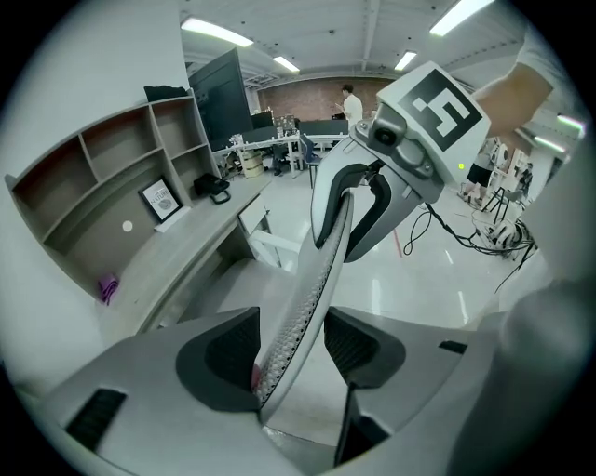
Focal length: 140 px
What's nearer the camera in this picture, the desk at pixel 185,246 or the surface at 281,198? The desk at pixel 185,246
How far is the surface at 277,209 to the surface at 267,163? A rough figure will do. 2.2 meters
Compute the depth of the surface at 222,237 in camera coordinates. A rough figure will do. 0.5 meters
